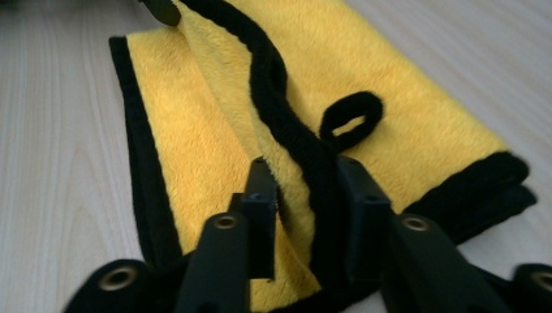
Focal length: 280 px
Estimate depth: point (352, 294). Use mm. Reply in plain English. Maybe 85 millimetres.
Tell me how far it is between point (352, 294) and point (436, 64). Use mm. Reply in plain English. I get 149 millimetres.
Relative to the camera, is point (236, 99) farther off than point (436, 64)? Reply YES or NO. NO
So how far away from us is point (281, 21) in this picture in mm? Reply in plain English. Around 197 millimetres.
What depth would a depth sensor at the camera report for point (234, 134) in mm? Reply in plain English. Looks like 146 millimetres.
